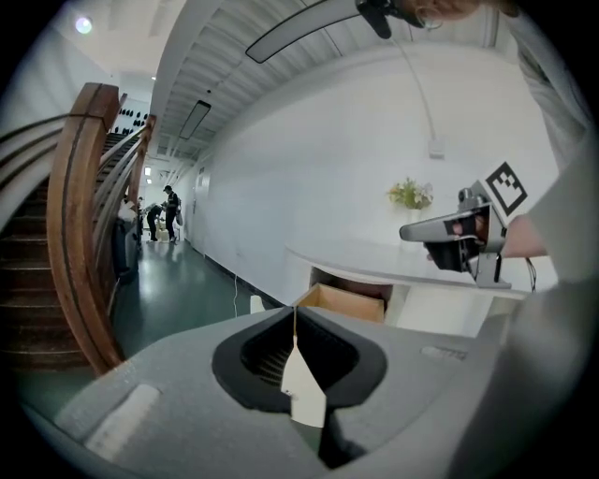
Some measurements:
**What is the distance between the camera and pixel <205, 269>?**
1.92 metres

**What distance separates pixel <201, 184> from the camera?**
2.63 metres

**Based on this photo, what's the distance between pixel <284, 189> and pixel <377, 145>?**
0.80 metres

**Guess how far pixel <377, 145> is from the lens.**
0.75 metres

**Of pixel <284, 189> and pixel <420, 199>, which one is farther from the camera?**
pixel <284, 189>

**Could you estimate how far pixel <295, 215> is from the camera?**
1.14 metres

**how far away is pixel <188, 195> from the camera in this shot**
3.34 metres

